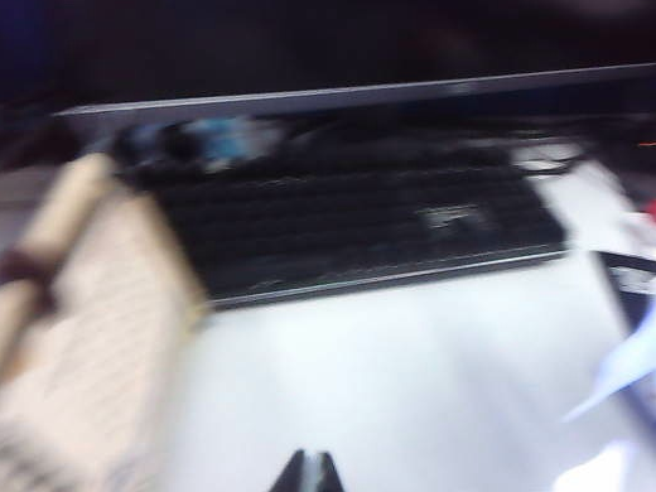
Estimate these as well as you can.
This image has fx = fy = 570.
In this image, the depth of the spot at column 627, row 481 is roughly 40.0 centimeters.
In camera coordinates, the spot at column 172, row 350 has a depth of 36.3 centimeters.
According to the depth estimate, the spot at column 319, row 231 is 47.5 centimeters from the camera.
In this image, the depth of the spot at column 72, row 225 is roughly 28.5 centimeters.
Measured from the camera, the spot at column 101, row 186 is 31.3 centimeters away.
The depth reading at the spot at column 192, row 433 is 37.7 centimeters.
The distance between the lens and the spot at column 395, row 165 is 54.3 centimeters.
